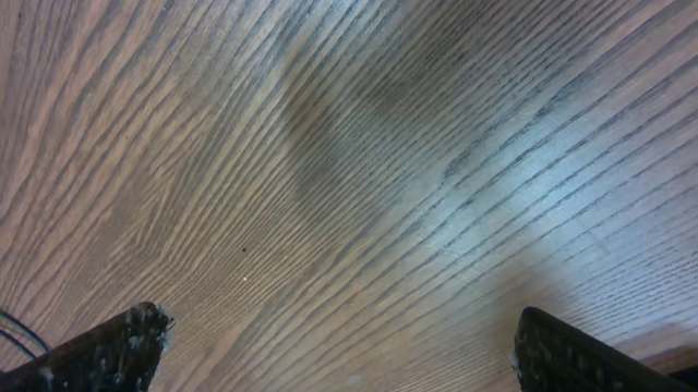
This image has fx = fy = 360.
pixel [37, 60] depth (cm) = 17
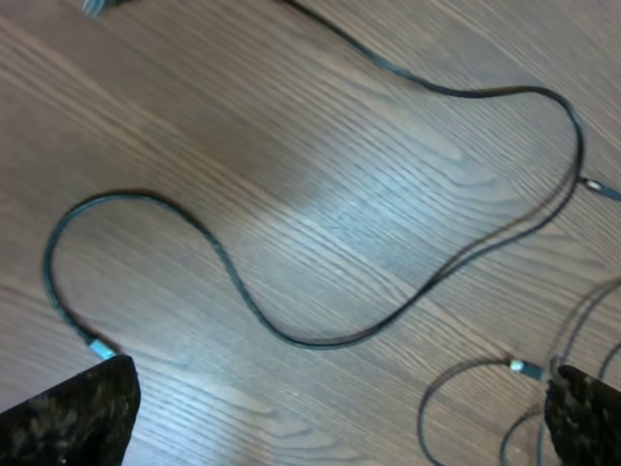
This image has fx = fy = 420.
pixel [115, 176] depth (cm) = 34
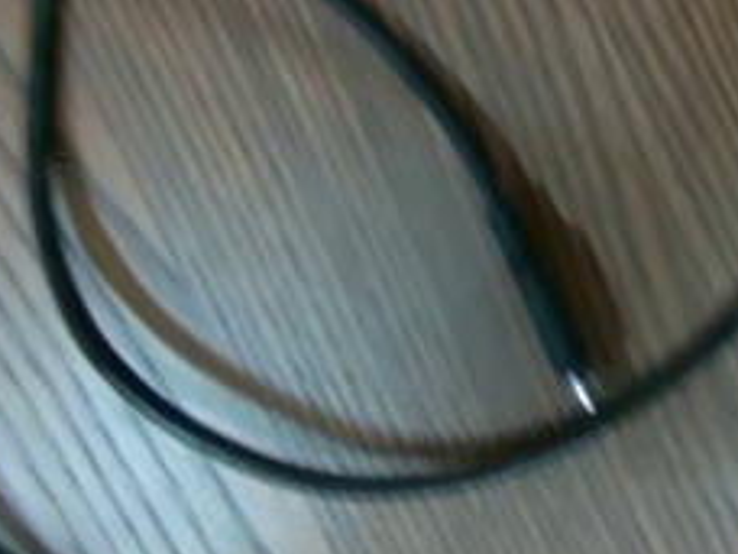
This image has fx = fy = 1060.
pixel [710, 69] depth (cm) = 18
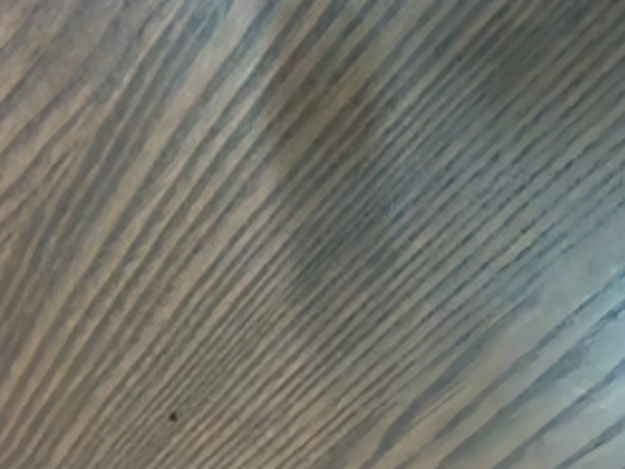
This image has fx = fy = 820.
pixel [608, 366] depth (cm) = 18
